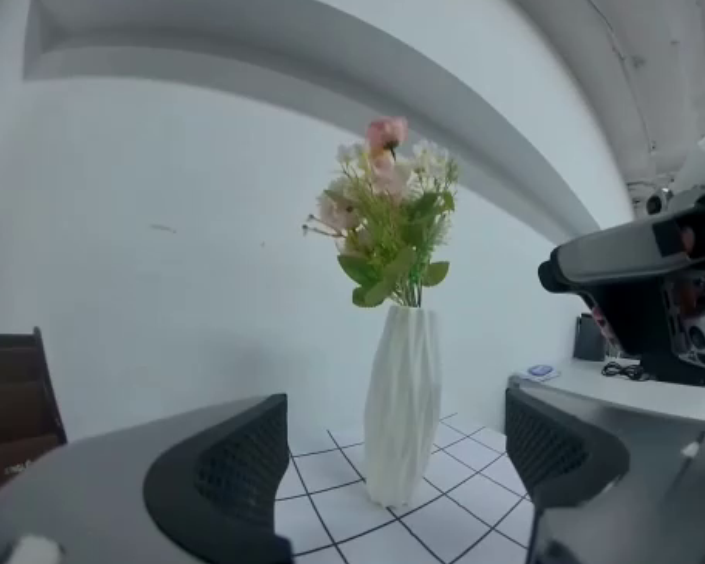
The vase located at <402, 405> further away than point <589, 258>? (yes/no)
yes
Estimate the distance that separates the vase located at <402, 405> and point <589, 258>. Tell me briefly.
17.8 centimeters
What's the camera depth reading for point <444, 76>? Answer in a sentence.
The depth is 39.1 centimeters.
Let me know the depth of point <245, 172>. Answer in a sentence.
That's 39.7 centimeters.
Estimate the camera's range to point <600, 156>. Tell me briefly.
Maybe 94.9 centimeters.
